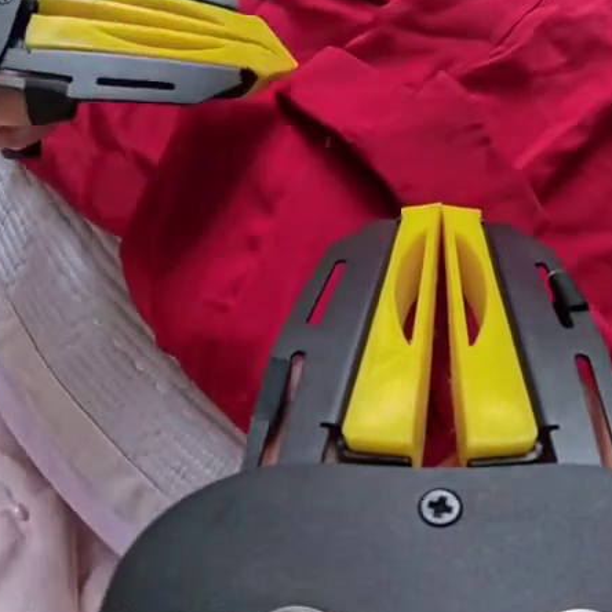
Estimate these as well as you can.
Relative to the camera, pixel x=248, y=236 sits at a depth of 19 centimetres.
In the real scene, pixel x=225, y=505 and pixel x=174, y=248 are separated by 16 centimetres, point to point.
Pixel x=359, y=31 sits 18 centimetres from the camera.
Pixel x=596, y=166 is at a depth of 16 centimetres.
